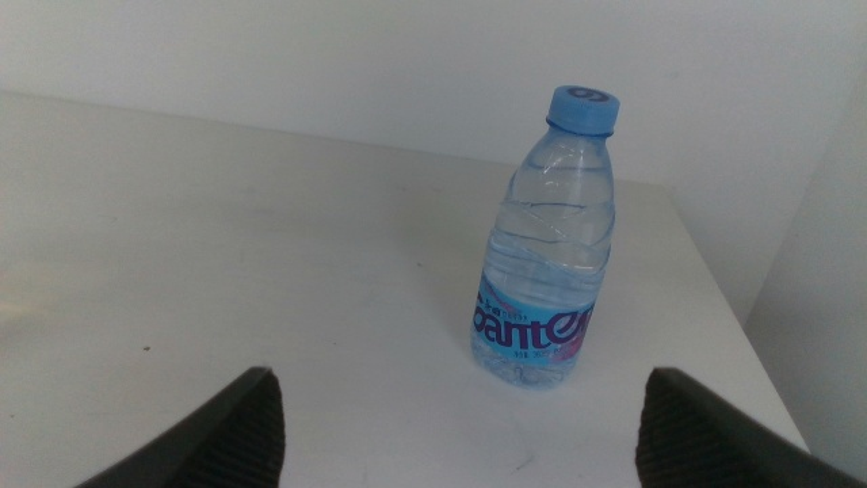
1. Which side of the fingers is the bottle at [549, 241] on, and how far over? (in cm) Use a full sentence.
The left/right gap between the gripper fingers and the bottle at [549, 241] measures 5 cm right.
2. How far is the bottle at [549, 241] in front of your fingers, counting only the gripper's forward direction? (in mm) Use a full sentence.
The gripper's remaining advance to be level with the bottle at [549, 241] is 183 mm.
